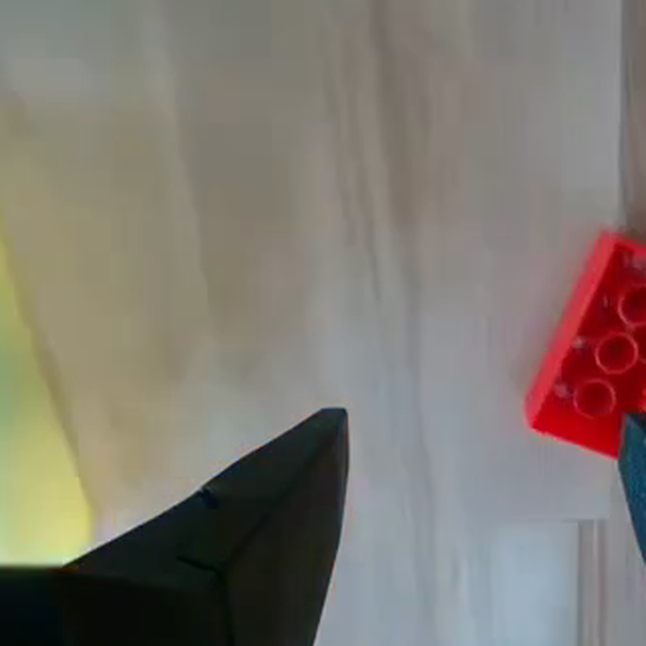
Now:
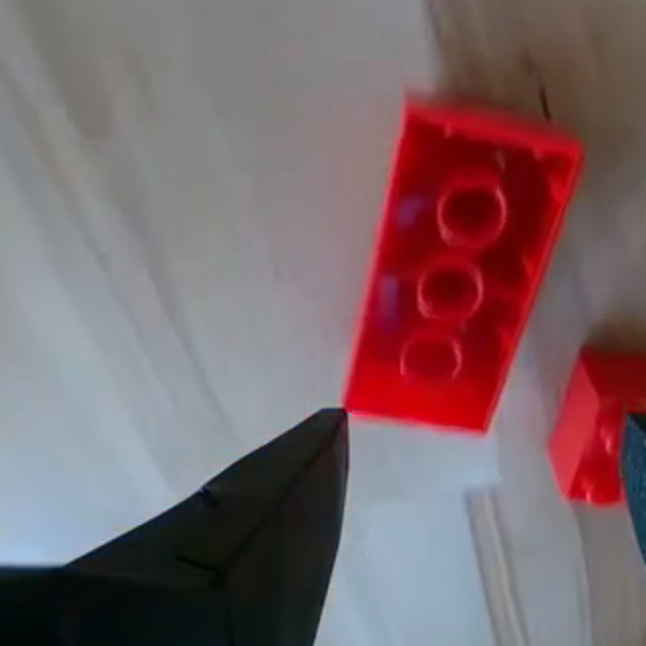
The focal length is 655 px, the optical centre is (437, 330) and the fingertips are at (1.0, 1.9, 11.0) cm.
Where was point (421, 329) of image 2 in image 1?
[592, 376]
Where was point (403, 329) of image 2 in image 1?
[581, 374]
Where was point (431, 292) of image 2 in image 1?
[603, 353]
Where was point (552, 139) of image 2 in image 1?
out of view
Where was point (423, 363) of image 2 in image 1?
[588, 401]
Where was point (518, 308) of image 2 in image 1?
out of view
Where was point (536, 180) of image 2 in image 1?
out of view
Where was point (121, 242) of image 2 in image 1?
[396, 291]
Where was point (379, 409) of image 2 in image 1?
[554, 430]
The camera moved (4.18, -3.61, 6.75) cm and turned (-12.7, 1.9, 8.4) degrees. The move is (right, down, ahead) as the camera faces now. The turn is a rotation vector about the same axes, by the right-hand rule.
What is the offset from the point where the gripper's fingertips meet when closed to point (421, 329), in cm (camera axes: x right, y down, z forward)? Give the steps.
Match in image 1: (592, 376)
Lens distortion: small
Without the rotation = (592, 376) rotated by (12.7, -1.9, -8.4) degrees = (565, 209)
Shift in x = 565 - 421 = 144 px
Pixels from centre = 565 - 437 = 128 px
Depth = (focal length * move right - pixels from centre * move ahead) / shift = (655 * 4.18 - 128 * 6.75) / 144 = (2737.9 - 864) / 144 = 1873.9 / 144 = 13.0 cm
Right of the camera = (x - centre x) * depth / focal length = (421 - 437) * 13.0 / 655 = -0.3 cm
Down from the camera = (y - centre y) * depth / focal length = (329 - 330) * 13.0 / 655 = 0.0 cm
Offset = (right, down, depth) - fingertips = (-0.3, 0.0, 13.0) - (1.0, 1.9, 11.0) = (-1.3, -1.9, 2.0) cm
Between the fingers? no
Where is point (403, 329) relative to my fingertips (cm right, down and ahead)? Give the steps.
Match in image 1: (581, 374)
Lens distortion: small
Without the rotation = (581, 374) rotated by (12.7, -1.9, -8.4) degrees = (554, 208)
Shift in x = 554 - 403 = 151 px
Pixels from centre = 554 - 437 = 117 px
Depth = (focal length * move right - pixels from centre * move ahead) / shift = (655 * 4.18 - 117 * 6.75) / 151 = (2737.9 - 789.75) / 151 = 1948.15 / 151 = 12.9 cm
Right of the camera = (x - centre x) * depth / focal length = (403 - 437) * 12.9 / 655 = -0.7 cm
Down from the camera = (y - centre y) * depth / focal length = (329 - 330) * 12.9 / 655 = 0.0 cm
Offset = (right, down, depth) - fingertips = (-0.7, 0.0, 12.9) - (1.0, 1.9, 11.0) = (-1.7, -1.9, 1.9) cm
Between the fingers? no
